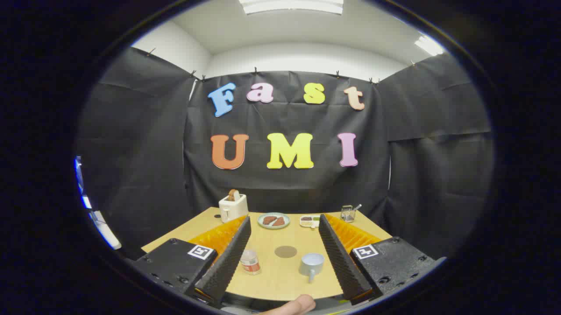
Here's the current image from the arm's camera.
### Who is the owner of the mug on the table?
The photo cannot show that.

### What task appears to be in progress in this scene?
A two-jawed gripper appears to be about to handle the items on a table set with breakfast things.

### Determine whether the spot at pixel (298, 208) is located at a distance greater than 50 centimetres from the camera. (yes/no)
yes

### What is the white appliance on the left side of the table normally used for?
Toasting bread

